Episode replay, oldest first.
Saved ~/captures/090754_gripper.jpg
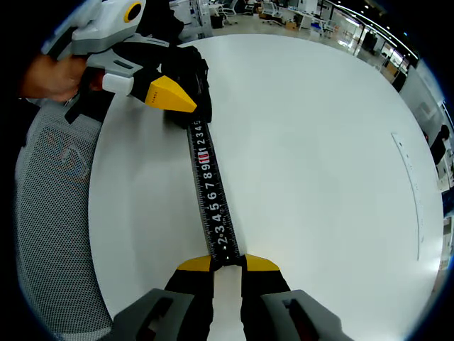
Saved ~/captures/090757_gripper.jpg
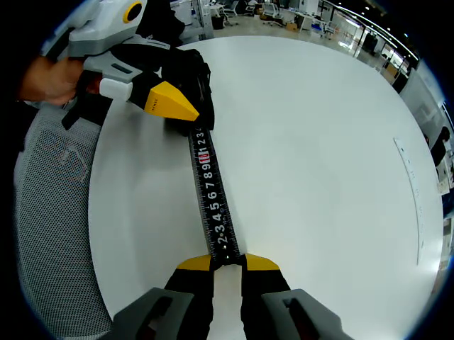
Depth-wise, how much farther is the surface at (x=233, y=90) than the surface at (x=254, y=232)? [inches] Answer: approximately 2.1 inches
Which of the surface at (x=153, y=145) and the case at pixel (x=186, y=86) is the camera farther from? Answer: the surface at (x=153, y=145)
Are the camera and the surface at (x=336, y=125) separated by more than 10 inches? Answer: no
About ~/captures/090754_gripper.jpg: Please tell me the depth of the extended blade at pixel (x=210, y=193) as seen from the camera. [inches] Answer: approximately 4.9 inches
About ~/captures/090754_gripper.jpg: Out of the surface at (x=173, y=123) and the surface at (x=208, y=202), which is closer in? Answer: the surface at (x=208, y=202)
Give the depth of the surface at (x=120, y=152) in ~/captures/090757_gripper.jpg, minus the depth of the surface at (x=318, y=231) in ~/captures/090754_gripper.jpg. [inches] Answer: 1.7 inches
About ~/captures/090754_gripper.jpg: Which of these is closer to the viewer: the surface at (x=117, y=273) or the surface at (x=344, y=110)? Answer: the surface at (x=117, y=273)
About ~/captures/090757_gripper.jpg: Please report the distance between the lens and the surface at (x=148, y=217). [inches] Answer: approximately 5.5 inches
